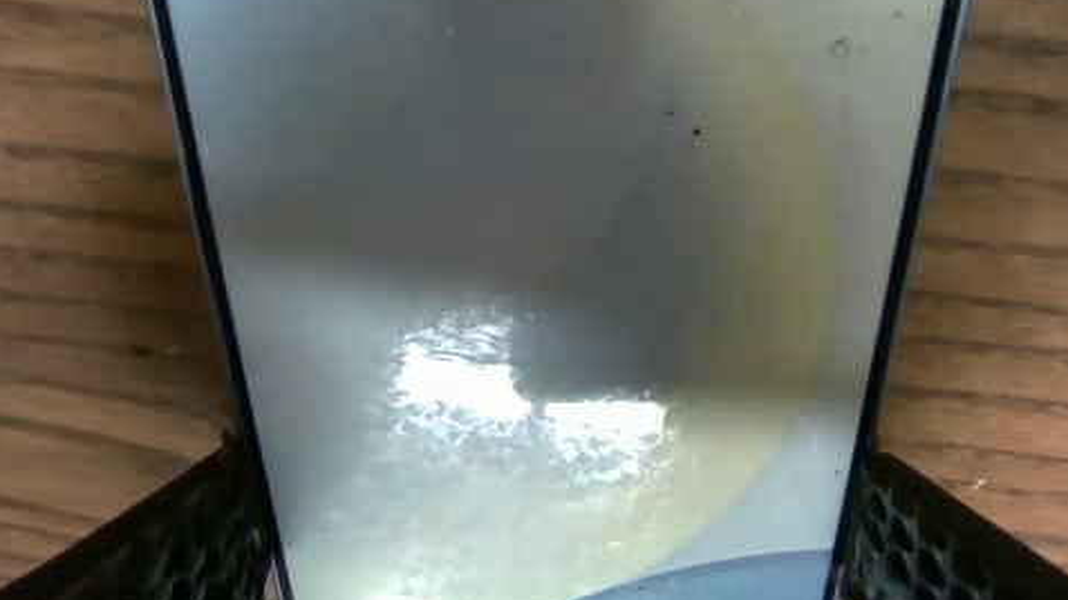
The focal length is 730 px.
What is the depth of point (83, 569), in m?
0.061
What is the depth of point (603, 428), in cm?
8.7
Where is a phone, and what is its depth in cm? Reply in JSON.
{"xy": [558, 48], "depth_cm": 7.1}
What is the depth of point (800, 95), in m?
0.073
